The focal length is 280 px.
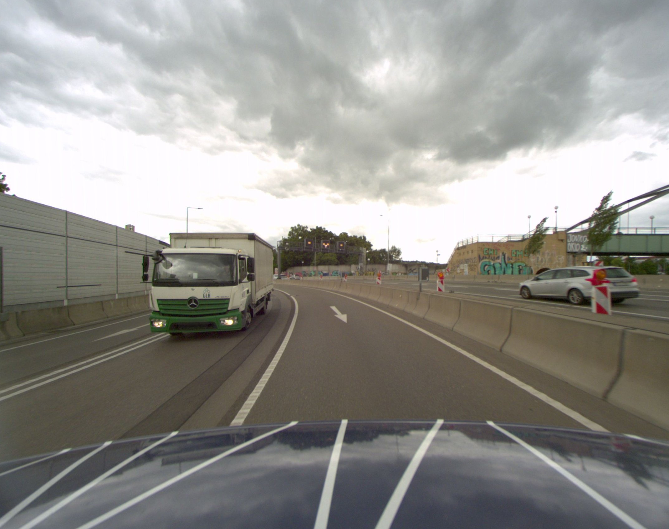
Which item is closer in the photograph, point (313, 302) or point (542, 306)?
point (542, 306)

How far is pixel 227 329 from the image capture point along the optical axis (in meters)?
7.48

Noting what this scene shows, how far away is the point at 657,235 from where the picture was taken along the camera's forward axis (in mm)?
30543

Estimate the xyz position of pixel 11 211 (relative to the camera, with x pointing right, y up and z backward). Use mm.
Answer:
(-11692, 1904, -10874)

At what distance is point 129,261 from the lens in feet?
61.2

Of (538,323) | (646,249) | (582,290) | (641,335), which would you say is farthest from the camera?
(646,249)

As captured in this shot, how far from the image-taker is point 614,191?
762 inches

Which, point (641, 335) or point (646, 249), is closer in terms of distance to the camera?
point (641, 335)

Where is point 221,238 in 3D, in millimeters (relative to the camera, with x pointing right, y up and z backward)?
(-3513, 779, -9111)

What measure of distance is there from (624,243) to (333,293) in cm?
3430

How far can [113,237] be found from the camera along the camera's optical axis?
55.3ft

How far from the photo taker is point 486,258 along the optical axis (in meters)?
31.8

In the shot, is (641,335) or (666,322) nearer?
(641,335)

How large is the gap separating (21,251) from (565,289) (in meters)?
21.0

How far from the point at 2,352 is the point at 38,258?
208 inches

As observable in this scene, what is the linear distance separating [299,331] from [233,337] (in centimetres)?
190

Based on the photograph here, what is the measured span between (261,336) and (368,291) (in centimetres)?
1017

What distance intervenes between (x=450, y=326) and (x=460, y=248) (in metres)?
33.3

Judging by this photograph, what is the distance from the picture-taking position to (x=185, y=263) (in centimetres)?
887

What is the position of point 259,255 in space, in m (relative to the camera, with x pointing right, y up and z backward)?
(-2.61, 0.30, -10.04)

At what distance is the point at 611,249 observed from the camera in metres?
31.0

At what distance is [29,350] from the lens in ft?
27.0

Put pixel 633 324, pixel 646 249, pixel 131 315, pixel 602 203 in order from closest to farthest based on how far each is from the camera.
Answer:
pixel 633 324 → pixel 131 315 → pixel 602 203 → pixel 646 249
